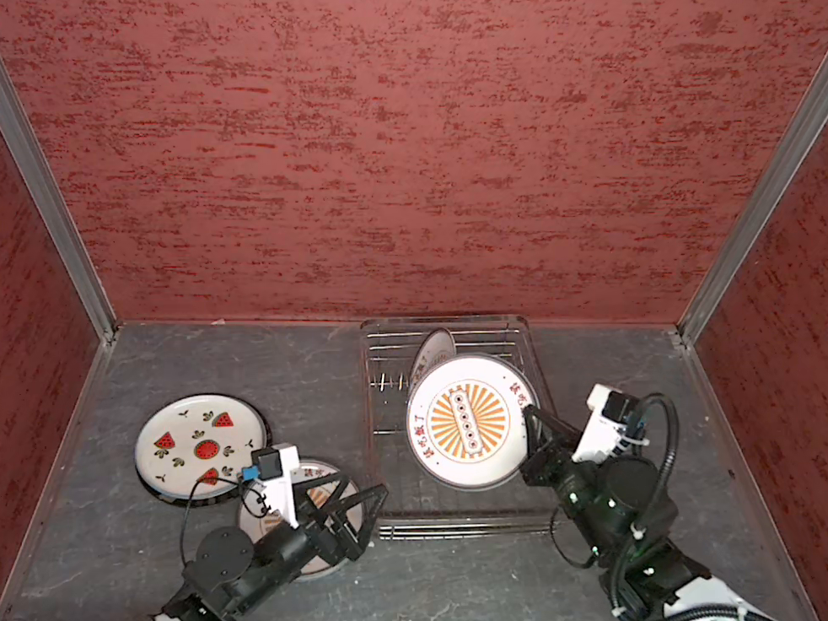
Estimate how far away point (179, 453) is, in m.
1.010
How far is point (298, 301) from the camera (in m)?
1.245
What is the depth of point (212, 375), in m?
1.169
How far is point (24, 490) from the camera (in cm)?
99.7
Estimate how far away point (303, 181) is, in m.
1.021
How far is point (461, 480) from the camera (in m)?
0.802
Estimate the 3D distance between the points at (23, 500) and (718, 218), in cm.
129.0
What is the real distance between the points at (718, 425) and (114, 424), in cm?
112.3
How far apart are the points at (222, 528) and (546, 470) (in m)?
0.369
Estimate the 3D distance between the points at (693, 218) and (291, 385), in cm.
79.0
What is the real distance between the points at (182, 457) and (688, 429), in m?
0.888
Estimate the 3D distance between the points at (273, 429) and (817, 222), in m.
0.932
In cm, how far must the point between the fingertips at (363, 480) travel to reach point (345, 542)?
10.3
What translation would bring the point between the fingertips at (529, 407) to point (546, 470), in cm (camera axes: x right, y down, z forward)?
0.0, 6.9, -7.8
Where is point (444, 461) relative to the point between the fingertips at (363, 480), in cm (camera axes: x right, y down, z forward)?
10.8, -1.5, 7.2
